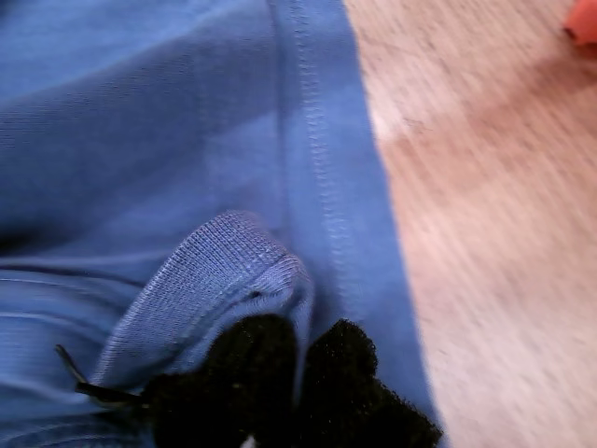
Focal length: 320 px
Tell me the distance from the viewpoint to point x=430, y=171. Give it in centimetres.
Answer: 10.9cm
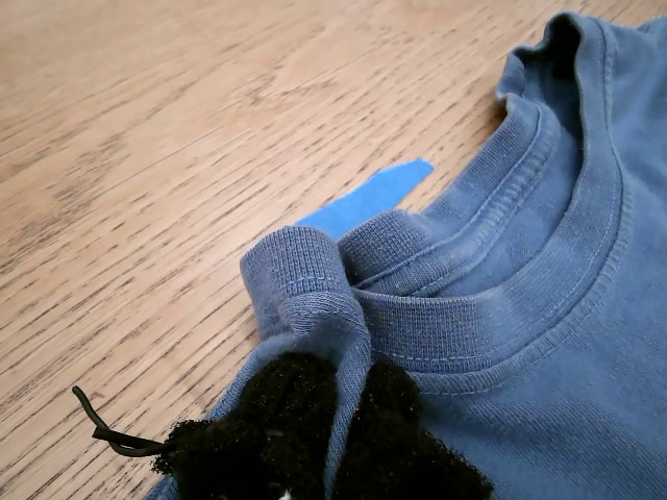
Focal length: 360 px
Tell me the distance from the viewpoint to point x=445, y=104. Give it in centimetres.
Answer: 15.2cm
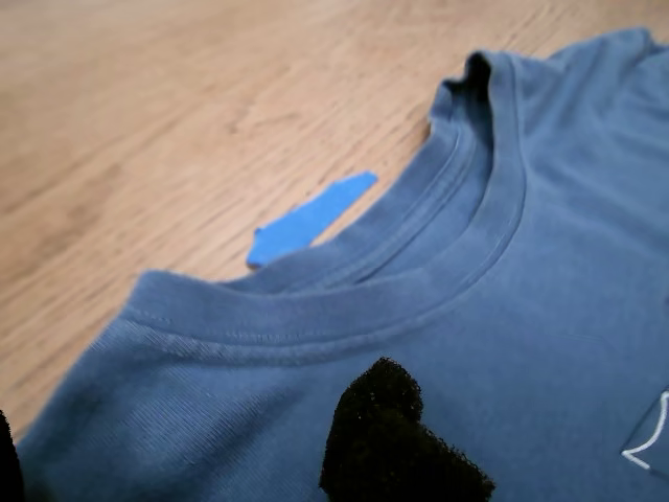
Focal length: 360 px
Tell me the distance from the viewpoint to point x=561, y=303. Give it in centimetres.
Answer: 12.1cm
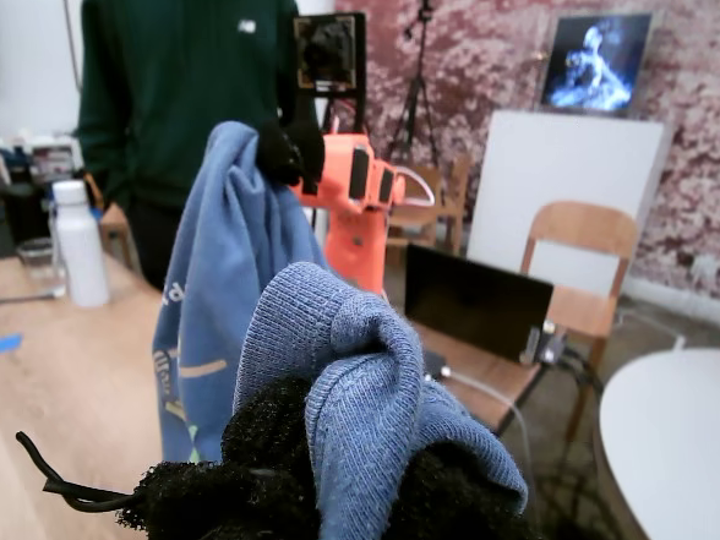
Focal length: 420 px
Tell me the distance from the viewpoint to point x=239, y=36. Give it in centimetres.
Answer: 79.3cm
